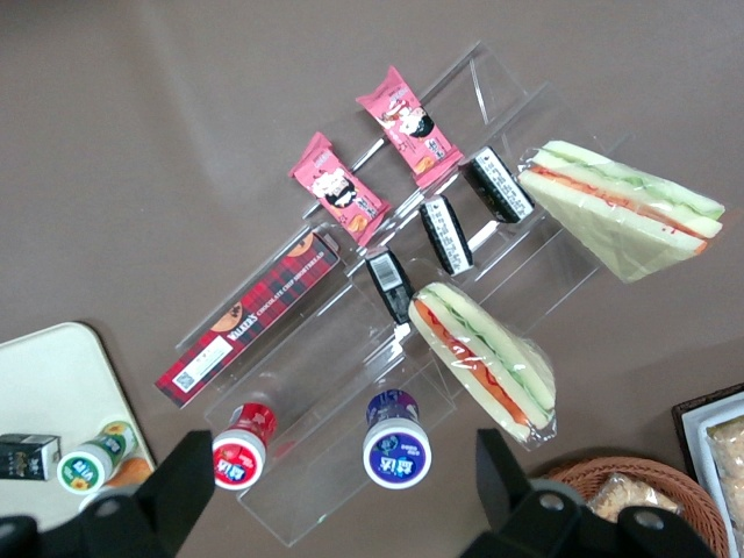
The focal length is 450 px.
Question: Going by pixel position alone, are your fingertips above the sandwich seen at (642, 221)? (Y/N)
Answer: N.

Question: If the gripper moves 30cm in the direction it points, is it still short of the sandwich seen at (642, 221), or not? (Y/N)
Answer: N.

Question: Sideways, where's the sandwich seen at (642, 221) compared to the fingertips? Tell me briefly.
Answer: Roughly 20.2cm right.

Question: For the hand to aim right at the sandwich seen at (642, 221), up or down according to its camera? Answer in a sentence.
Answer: Shift up, then it points at the sandwich seen at (642, 221).

